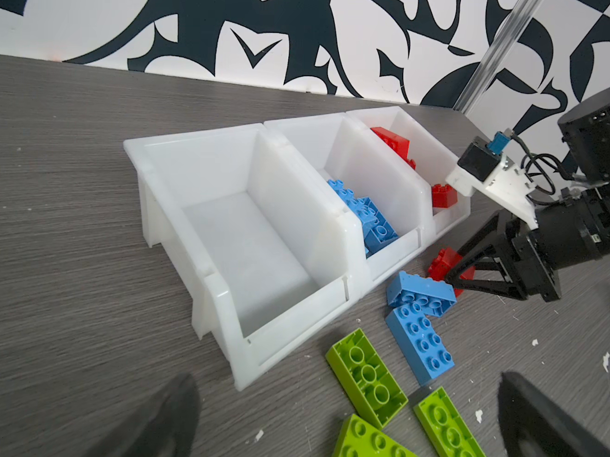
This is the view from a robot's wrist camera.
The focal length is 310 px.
- what sideways move puts the gripper in line with the blue brick at <430, 361>?
- Best guess: 0.078 m right.
- In the image from the wrist camera, what shift lines the gripper up on the lime green lego at <461, 453>?
- The offset is 0.092 m right and 0.174 m down.
- Along the gripper's pointing direction, how far is the fingertip plane from the green brick at <371, 388>?
- Estimated 0.097 m.
- Looking down the gripper's axis, how far ahead of the tips is the blue brick at <430, 361>?
- Close to 0.128 m.
- Exercise: find the lateral displacement from the fingertips to the green brick at <371, 388>.
- 0.023 m right or so.
- Question for the scene: gripper goes 0.2 m ahead in its facing direction — is the lime green lego at <461, 453> still beyond it?
- Nope
